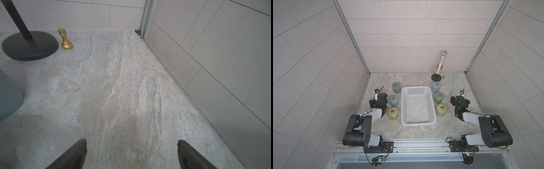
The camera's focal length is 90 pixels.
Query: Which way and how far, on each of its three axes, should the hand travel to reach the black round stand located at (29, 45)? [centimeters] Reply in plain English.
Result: To bring the fingertips to the black round stand located at (29, 45), the gripper must move 26.7 cm to the left, 7.2 cm up and 20.1 cm forward.
